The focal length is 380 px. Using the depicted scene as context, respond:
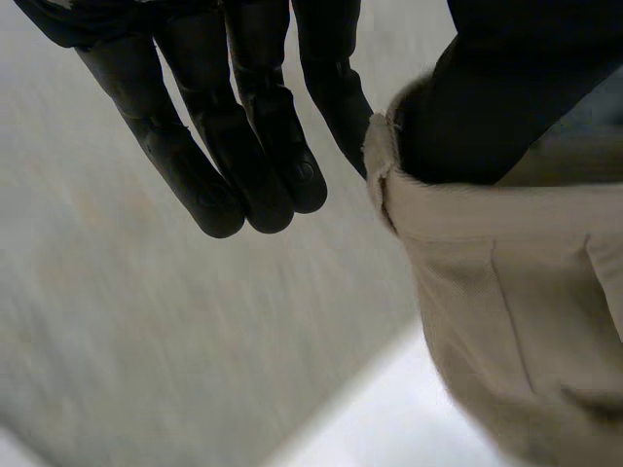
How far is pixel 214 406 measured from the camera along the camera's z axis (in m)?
0.565

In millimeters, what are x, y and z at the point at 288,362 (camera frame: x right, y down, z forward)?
(-36, 191, 580)

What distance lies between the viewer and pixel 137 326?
545 mm

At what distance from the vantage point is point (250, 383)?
57.1cm

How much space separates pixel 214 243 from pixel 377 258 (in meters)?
0.251

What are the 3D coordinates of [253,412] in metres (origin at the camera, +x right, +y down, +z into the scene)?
(-0.089, 0.264, 0.572)

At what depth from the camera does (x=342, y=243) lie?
0.594m

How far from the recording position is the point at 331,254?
59.1 cm

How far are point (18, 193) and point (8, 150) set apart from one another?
5.7 centimetres

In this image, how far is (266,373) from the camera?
1.884 ft

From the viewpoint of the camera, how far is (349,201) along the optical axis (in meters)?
0.597

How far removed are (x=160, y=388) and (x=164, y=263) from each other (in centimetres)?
18.3

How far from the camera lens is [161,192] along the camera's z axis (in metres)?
0.546

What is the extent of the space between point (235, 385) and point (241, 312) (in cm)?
11.0

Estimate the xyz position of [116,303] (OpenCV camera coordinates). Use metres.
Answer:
(-0.278, 0.094, 0.539)

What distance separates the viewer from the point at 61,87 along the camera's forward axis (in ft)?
1.694

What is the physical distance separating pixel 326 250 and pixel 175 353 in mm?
269

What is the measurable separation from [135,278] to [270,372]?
0.239m
